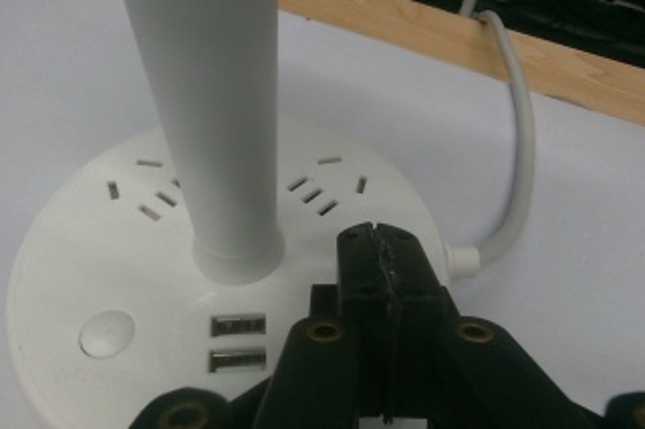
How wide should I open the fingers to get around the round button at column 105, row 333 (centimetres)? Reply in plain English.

About 1.2 cm, judging by the image.

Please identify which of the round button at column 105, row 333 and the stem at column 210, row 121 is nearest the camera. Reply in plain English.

The stem is in front.

